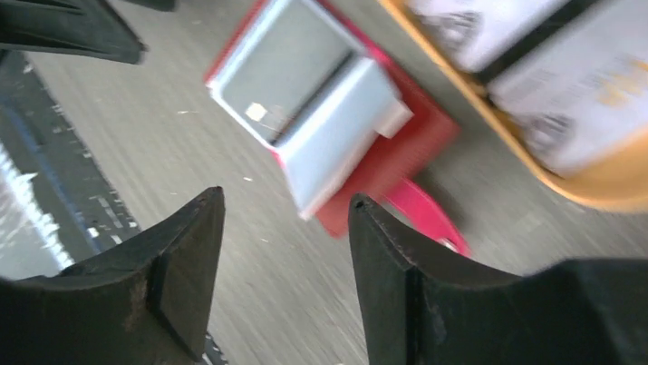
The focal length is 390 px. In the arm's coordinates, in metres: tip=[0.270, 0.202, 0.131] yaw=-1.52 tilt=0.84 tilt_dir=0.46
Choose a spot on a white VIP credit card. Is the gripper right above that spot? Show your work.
White VIP credit card: pixel (586, 92)
Going straight down, the gripper lands at: (341, 168)
Offset right in the picture: about 0.117 m
Offset up in the picture: about 0.041 m
Picture right, in the arm's axes = (cos(yaw), sin(yaw)) = (cos(-1.52), sin(-1.52)) = (0.051, -0.999)
Picture up, in the arm's axes = (-sin(yaw), cos(yaw)) = (0.999, 0.051)
Move = offset right * picture right + offset up * picture up = 0.117 * (0.051, -0.999) + 0.041 * (0.999, 0.051) = (0.047, -0.115) m
Target = tip + move = (0.270, 0.202) + (0.047, -0.115) = (0.317, 0.087) m
Distance to move = sqrt(0.047^2 + (-0.115)^2) = 0.124 m
Lined up (within 0.02 m)? 0.124 >= 0.02, so no
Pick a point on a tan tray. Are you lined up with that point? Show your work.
Tan tray: pixel (632, 182)
Going straight down, the gripper lands at: (341, 168)
Offset right in the picture: about 0.136 m
Offset up in the picture: about -0.002 m
Picture right, in the arm's axes = (cos(yaw), sin(yaw)) = (cos(-1.52), sin(-1.52)) = (0.051, -0.999)
Picture up, in the arm's axes = (-sin(yaw), cos(yaw)) = (0.999, 0.051)
Move = offset right * picture right + offset up * picture up = 0.136 * (0.051, -0.999) + (-0.002) * (0.999, 0.051) = (0.005, -0.136) m
Target = tip + move = (0.270, 0.202) + (0.005, -0.136) = (0.275, 0.066) m
Distance to move = sqrt(0.005^2 + (-0.136)^2) = 0.136 m
Lined up (within 0.02 m)? 0.136 >= 0.02, so no
